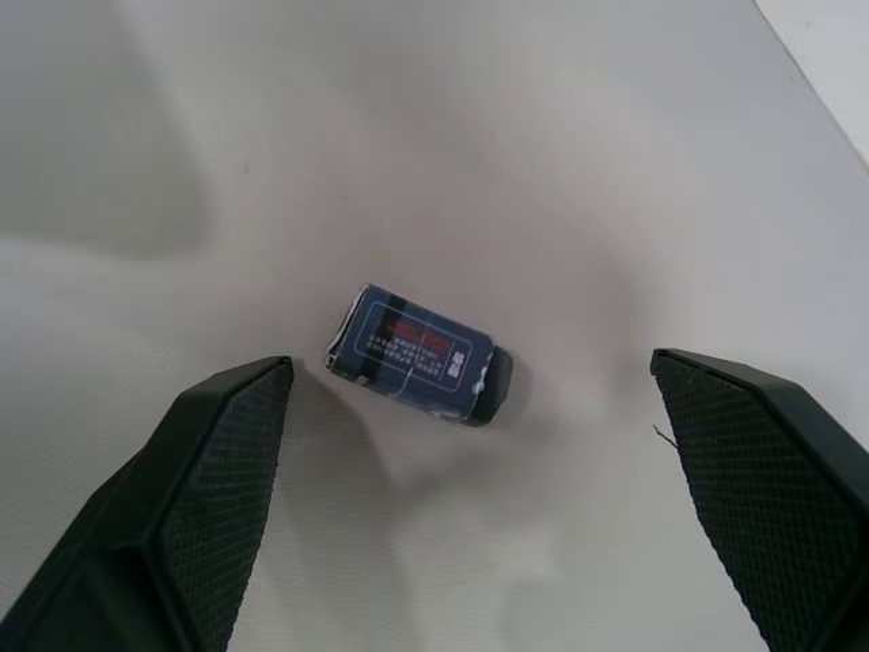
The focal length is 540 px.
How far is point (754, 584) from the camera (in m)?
0.072
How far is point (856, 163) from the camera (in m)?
0.155
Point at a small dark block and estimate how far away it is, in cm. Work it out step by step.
Pixel: (414, 353)
Endpoints: (342, 323), (505, 396)
Size in the image = √((505 - 342)² + (396 - 323)²) = 179 px
Real size ≈ 3.5 cm
Depth = focal length · real size / size in the image = 540 · 3.5 / 179 = 10.6 cm
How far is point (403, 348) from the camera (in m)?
0.100
